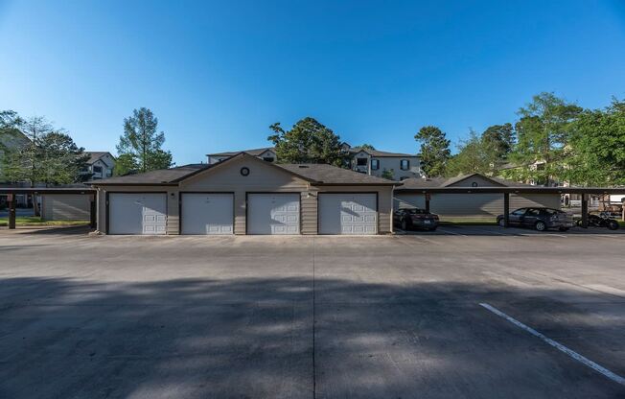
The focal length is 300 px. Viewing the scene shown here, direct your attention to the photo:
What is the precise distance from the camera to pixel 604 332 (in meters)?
4.30

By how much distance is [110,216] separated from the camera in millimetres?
16359

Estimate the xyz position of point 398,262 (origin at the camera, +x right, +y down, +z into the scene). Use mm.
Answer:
(2617, 1915, 9250)

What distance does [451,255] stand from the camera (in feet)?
33.9

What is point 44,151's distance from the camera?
26.9 m

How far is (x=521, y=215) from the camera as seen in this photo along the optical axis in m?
20.5

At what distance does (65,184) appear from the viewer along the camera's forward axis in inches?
1152

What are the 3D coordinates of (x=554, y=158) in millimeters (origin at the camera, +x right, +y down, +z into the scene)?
(22910, -3856, 28703)

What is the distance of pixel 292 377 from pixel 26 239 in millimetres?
17789

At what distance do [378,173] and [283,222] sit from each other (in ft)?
122

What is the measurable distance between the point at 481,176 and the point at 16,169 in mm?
40224

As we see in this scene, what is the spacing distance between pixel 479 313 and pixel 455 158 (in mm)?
42188

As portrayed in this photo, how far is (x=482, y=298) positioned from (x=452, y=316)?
4.27 feet

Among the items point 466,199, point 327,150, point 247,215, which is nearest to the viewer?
point 247,215

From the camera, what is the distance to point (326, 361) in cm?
352

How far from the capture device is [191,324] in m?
4.54

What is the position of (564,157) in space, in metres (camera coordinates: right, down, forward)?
(22.95, -3.80, 27.66)

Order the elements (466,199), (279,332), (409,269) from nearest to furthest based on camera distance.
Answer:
(279,332)
(409,269)
(466,199)

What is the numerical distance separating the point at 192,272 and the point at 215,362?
15.7ft

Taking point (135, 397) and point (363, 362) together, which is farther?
point (363, 362)

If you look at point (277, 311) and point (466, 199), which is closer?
point (277, 311)

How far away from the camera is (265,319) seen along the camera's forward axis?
474 cm

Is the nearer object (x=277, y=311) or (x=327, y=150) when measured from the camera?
(x=277, y=311)
